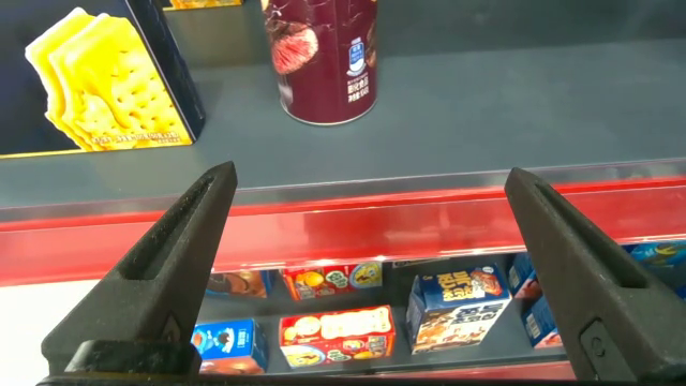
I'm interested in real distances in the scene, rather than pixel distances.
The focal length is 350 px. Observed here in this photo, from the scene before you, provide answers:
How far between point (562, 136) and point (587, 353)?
172mm

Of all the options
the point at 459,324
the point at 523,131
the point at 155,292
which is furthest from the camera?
the point at 459,324

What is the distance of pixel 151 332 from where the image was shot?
0.071 metres

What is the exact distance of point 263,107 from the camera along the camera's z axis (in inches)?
9.70

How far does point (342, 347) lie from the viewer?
1.551 ft

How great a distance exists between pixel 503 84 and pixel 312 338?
36.7 centimetres

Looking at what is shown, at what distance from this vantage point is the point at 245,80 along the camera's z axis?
0.267 metres

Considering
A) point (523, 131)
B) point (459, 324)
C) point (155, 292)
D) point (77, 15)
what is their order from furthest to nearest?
point (459, 324) > point (523, 131) > point (77, 15) > point (155, 292)

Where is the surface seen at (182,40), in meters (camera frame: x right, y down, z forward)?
(-0.144, -0.142, 0.312)

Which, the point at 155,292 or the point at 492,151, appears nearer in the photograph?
the point at 155,292

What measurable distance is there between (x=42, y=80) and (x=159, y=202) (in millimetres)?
89

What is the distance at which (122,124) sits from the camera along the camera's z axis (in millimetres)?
212

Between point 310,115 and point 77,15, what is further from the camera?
point 310,115

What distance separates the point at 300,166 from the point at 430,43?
0.160 meters

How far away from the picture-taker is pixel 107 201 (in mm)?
200

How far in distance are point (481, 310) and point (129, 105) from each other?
0.415 meters

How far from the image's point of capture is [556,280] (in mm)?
93

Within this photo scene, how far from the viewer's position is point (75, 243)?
0.670 ft

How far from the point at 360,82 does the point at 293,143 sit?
0.186 feet

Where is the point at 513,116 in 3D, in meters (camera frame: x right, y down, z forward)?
(0.112, -0.053, 0.228)

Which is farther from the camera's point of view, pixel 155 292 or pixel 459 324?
pixel 459 324

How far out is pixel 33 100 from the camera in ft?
0.645

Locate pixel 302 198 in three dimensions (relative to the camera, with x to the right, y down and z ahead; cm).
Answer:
(-2.3, 0.1, 20.6)
